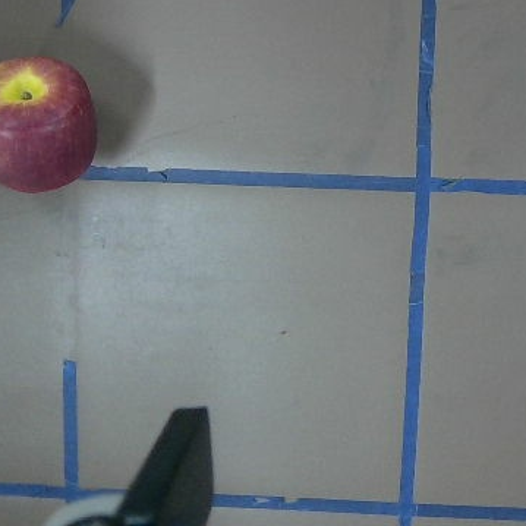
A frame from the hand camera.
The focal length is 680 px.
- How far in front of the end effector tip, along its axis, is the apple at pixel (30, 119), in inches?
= 10.0
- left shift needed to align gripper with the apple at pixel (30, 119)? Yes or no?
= Yes.
